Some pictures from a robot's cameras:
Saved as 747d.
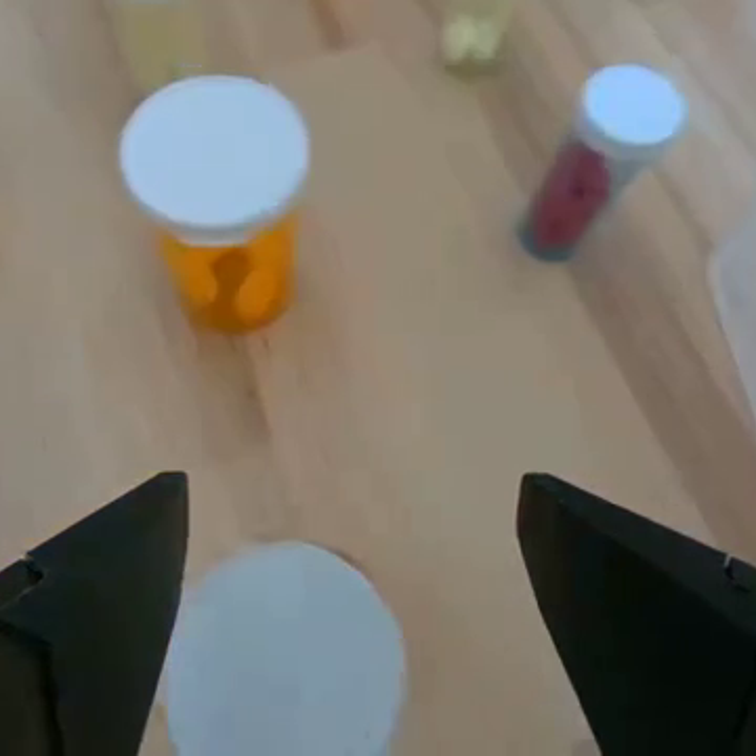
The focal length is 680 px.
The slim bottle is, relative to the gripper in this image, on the right.
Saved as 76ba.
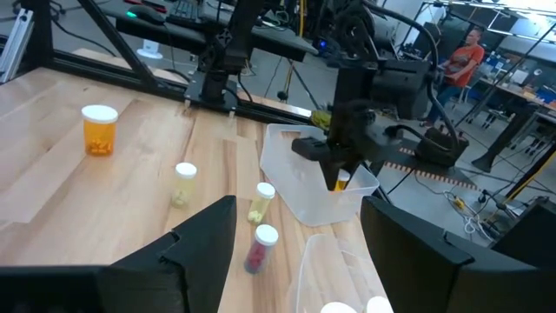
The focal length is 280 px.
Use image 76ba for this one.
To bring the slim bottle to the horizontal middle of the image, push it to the right.
